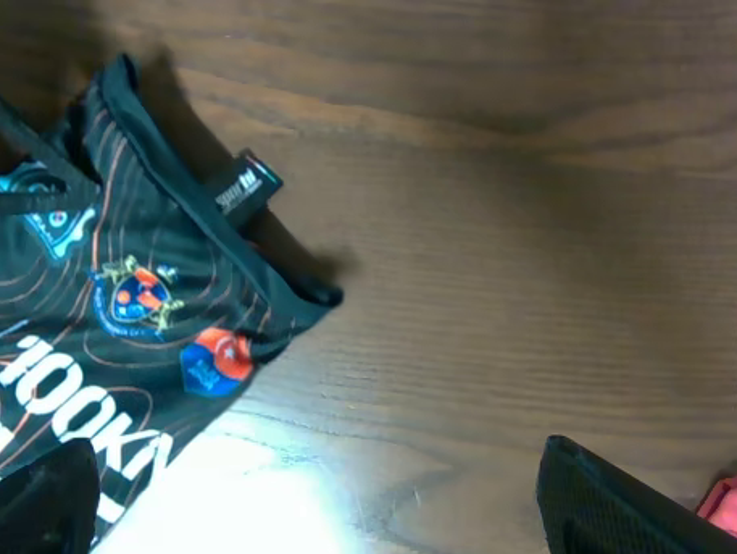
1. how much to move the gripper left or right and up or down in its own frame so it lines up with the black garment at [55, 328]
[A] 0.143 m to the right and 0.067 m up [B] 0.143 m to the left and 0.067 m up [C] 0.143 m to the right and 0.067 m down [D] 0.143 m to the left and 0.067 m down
[D]
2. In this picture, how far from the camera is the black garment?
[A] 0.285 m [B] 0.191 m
[A]
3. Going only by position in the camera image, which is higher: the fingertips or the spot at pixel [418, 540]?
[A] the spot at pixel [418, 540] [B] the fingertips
[B]
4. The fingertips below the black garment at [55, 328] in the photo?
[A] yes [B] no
[A]
